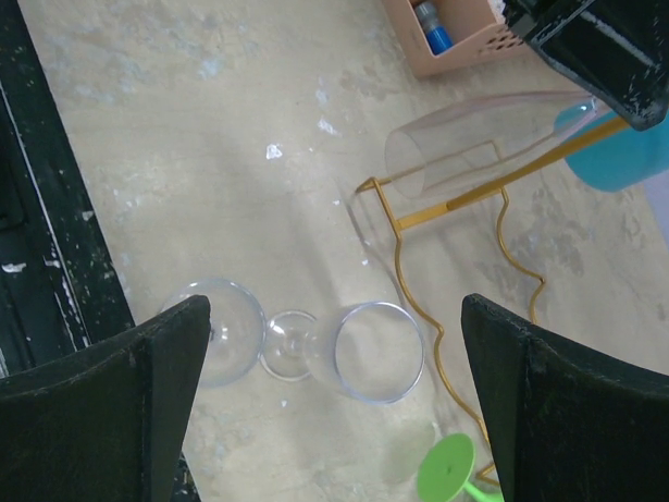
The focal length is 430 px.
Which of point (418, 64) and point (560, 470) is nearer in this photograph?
point (560, 470)

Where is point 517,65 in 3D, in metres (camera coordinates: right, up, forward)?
(0.255, 0.258, 0.592)

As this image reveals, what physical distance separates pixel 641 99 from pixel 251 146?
1.116 feet

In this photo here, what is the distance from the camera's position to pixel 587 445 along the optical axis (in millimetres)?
73

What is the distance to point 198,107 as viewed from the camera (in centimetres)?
43.6

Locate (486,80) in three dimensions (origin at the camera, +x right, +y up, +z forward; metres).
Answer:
(0.204, 0.228, 0.569)

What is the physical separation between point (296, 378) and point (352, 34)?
1.316ft

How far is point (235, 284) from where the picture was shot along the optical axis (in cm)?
41.3

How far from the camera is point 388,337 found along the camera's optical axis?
0.244 metres

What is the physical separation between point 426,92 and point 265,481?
47.0 cm

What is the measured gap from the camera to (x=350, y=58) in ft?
1.661

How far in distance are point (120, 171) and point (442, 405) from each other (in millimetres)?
404

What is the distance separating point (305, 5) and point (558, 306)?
1.574 feet

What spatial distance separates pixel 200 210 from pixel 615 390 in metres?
0.397

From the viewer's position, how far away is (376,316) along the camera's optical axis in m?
0.237

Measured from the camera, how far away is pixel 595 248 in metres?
0.574

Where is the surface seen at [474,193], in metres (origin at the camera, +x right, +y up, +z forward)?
(0.137, 0.056, 0.417)

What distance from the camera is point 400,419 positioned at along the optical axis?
1.446 feet

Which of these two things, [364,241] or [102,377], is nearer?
[102,377]

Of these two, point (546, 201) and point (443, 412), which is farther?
point (546, 201)

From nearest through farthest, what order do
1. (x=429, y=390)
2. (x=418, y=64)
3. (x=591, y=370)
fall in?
(x=591, y=370) → (x=429, y=390) → (x=418, y=64)

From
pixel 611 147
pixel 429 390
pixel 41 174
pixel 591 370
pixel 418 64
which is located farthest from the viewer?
pixel 418 64

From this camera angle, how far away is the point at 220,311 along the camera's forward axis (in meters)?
0.405
